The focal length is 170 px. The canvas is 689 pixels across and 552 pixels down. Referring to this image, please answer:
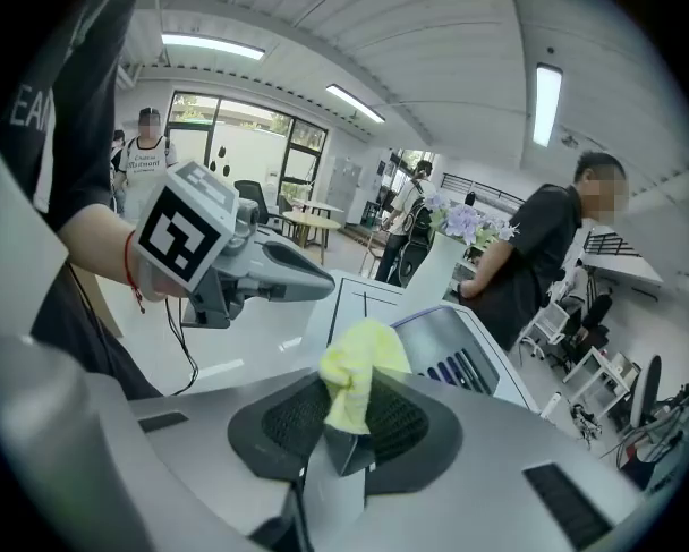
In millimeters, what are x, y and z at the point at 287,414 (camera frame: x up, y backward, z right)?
(-62, -62, -26)

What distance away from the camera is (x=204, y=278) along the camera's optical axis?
0.12 metres

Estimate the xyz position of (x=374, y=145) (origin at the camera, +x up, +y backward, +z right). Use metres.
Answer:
(3.404, -3.828, 0.761)

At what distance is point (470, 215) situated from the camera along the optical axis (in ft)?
0.89

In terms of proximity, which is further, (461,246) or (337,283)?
(337,283)

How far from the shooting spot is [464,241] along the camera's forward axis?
297mm

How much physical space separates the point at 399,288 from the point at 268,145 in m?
4.16

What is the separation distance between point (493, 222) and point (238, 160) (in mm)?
4251

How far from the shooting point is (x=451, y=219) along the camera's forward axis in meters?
0.29

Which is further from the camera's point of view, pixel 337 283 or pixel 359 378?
pixel 337 283

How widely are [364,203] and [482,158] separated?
3.08 metres

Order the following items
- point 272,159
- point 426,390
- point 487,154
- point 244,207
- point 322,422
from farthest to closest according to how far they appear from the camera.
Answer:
point 272,159
point 487,154
point 244,207
point 322,422
point 426,390

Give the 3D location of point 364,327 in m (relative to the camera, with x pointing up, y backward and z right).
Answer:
(-0.034, -0.112, 0.013)

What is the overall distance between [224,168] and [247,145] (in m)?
0.65

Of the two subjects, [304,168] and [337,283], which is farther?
[304,168]

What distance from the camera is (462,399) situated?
0.168 ft

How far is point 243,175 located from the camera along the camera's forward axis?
3.06 metres

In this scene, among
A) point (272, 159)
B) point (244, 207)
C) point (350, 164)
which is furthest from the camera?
point (350, 164)

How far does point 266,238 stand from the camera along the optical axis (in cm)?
18.5

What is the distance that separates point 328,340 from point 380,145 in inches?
194.94

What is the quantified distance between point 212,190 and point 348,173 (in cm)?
447.9

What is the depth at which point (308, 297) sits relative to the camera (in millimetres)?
189

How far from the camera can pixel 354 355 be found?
0.303 feet
